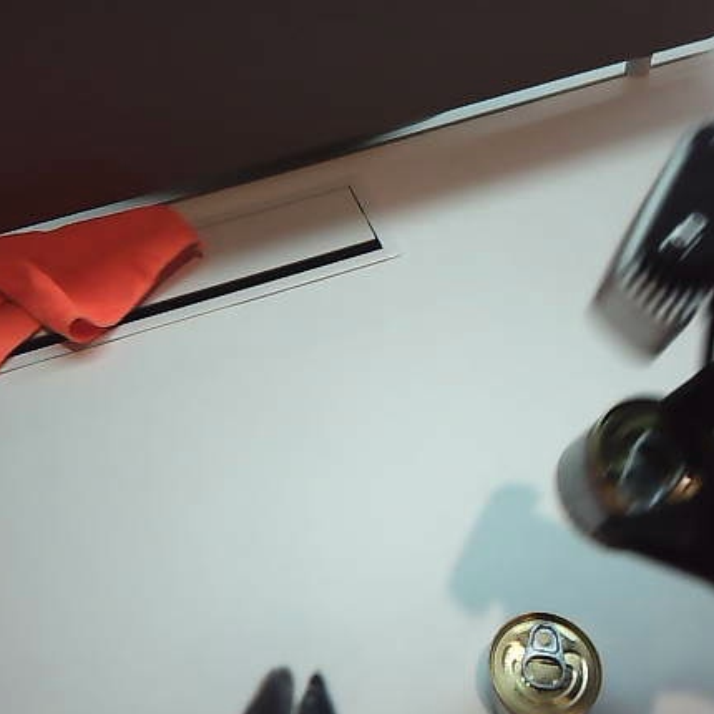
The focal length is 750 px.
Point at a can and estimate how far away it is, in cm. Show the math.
Position in the image: (547, 671)
Edge pixels: (490, 678), (601, 678)
Size in pixels = 601 - 490 = 111 px
True size ≈ 4.8 cm
Depth = focal length * true size / size in pixels = 750 * 4.8 / 111 = 32.4 cm
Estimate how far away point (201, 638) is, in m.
0.436
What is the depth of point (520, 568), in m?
0.443
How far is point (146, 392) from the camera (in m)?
0.559
